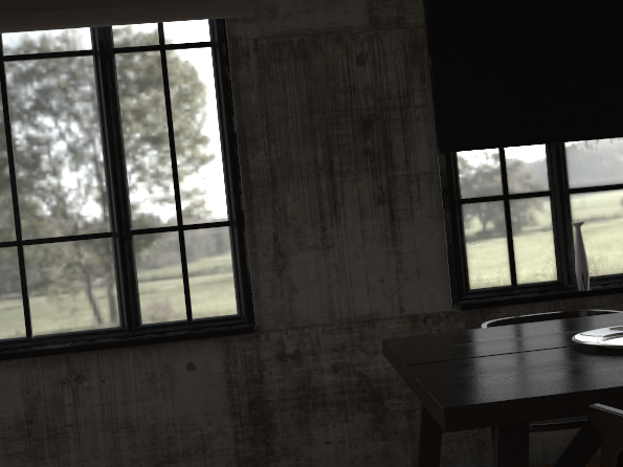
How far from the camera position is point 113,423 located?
17.4 ft

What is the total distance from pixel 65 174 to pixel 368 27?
6.27 feet

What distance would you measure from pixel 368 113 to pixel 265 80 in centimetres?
61

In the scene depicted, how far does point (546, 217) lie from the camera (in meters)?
5.48

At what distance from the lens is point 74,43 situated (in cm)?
540

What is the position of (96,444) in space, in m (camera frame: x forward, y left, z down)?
(5.31, 1.19, 1.18)

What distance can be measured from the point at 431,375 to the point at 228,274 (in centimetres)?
253

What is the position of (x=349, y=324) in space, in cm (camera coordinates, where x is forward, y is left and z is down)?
(535, -22, 52)

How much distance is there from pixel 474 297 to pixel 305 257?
3.40 feet

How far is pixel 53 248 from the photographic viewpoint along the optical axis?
540 centimetres

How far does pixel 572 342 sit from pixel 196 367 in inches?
99.3

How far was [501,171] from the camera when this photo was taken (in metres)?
5.47

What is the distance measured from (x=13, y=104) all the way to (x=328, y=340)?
2.22m

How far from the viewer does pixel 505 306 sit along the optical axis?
538cm

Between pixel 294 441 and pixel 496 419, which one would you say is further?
pixel 294 441

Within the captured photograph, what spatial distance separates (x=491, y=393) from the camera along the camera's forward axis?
8.71 feet

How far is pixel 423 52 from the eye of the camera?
536cm

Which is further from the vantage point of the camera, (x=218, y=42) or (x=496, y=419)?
(x=218, y=42)

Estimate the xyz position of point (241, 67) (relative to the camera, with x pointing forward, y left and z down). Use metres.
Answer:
(5.33, 0.39, -0.94)

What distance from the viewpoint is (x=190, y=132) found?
5421 mm

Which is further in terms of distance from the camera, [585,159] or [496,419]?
[585,159]
